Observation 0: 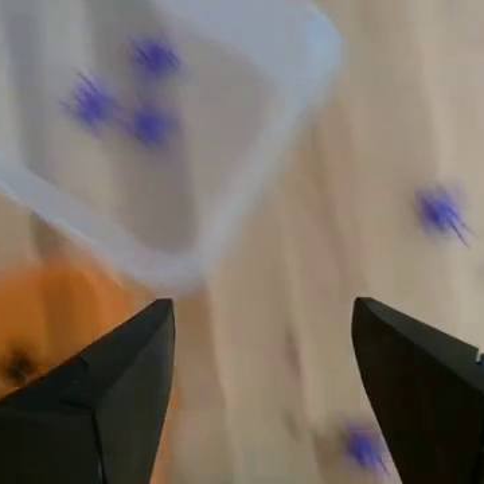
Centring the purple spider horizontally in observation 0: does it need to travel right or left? left
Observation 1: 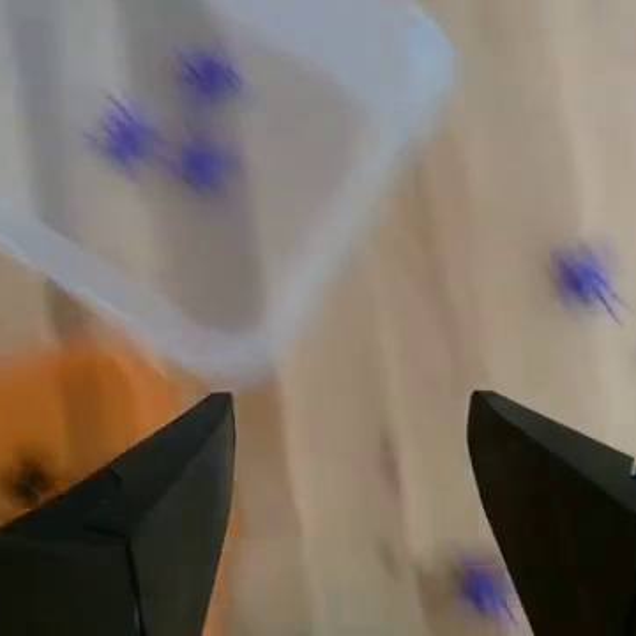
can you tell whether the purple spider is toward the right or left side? right
